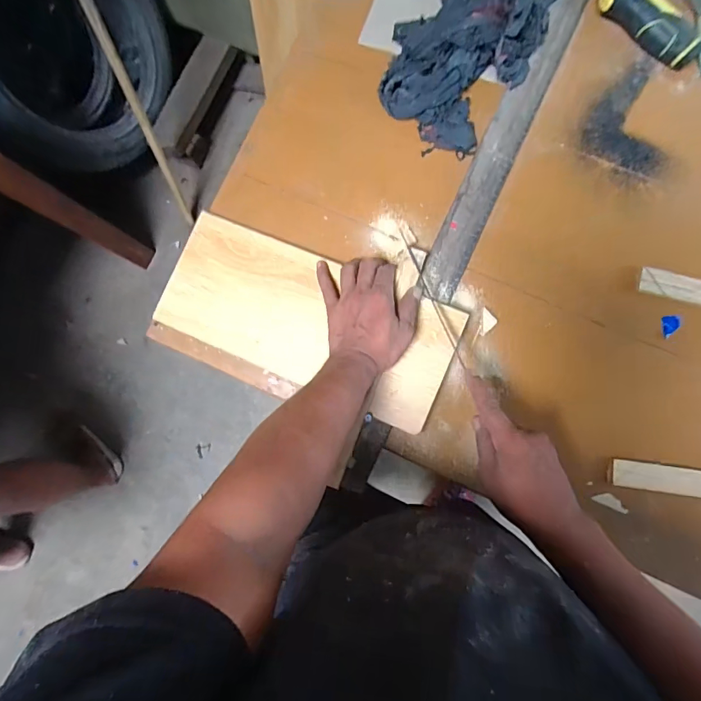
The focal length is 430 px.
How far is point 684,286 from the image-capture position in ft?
1.691

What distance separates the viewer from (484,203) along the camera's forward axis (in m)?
0.541

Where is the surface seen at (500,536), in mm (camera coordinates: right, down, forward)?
(122, 151, 351)

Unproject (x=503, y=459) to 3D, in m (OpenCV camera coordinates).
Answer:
(0.144, 0.103, 0.409)

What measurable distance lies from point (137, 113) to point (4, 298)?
768 millimetres

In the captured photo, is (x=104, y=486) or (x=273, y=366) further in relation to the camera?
(x=104, y=486)

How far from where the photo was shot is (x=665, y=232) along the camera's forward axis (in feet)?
1.762

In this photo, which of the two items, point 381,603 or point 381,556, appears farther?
point 381,556

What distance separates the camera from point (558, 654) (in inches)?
9.57

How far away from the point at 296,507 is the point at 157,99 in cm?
144.4

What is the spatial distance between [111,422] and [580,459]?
1351 mm

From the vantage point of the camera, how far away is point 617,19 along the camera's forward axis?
543 millimetres

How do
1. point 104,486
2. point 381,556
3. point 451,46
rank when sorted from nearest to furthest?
point 381,556, point 451,46, point 104,486

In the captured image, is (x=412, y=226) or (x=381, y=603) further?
(x=412, y=226)

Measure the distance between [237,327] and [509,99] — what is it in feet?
1.478

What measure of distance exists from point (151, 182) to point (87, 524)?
1.088 m

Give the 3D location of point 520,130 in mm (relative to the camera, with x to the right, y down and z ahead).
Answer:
(217, -281, 550)

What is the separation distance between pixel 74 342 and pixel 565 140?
1.479m

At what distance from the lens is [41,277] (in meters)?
1.448

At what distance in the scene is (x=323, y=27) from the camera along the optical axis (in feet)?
1.926

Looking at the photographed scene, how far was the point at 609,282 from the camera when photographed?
522mm

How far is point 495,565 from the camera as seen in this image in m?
0.298

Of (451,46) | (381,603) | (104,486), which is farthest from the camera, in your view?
(104,486)
